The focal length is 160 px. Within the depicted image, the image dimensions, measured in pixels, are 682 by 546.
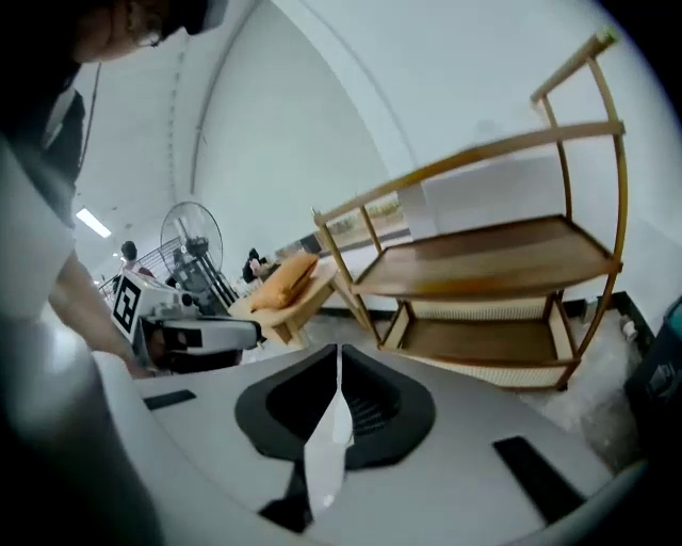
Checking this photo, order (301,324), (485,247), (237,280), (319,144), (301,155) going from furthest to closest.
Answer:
(237,280) → (301,155) → (319,144) → (301,324) → (485,247)

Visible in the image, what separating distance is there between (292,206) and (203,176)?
6.369 ft

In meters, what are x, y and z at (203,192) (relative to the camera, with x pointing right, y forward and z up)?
(-2.186, 1.920, 1.190)

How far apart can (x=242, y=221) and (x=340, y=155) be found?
141.9 cm

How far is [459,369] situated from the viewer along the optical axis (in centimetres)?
37.2

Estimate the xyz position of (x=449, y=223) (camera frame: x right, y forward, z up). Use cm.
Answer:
(36.3, 48.1, 15.3)

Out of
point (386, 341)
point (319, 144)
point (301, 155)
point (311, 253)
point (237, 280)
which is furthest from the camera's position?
point (237, 280)

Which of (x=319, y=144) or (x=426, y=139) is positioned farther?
(x=319, y=144)

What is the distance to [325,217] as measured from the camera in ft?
1.245

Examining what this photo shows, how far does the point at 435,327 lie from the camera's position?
0.659m

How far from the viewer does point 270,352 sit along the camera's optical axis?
1.123 meters

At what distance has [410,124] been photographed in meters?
0.389

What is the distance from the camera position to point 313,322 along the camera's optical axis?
1.247 m

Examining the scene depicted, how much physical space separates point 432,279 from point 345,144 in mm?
724

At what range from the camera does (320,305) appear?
744mm

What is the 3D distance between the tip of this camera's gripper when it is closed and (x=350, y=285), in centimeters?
36.7

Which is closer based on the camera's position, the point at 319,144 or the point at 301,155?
the point at 319,144

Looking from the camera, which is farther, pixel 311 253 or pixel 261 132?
pixel 311 253

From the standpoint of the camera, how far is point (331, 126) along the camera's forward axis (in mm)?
640

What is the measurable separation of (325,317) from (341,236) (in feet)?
2.102

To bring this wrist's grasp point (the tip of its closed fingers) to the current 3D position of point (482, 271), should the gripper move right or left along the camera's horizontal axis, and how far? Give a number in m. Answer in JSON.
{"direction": "right", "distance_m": 0.318}

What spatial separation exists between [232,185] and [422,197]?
1.750 m

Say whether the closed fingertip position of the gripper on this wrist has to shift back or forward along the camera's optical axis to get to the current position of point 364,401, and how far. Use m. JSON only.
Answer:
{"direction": "back", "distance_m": 0.031}

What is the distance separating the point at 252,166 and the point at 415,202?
4.188 feet

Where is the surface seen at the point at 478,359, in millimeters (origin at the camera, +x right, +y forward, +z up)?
(376, 330, -253)

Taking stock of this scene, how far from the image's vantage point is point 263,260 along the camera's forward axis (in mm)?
1806

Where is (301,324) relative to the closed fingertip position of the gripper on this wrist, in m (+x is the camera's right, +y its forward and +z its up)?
(-0.168, 0.541, -0.184)
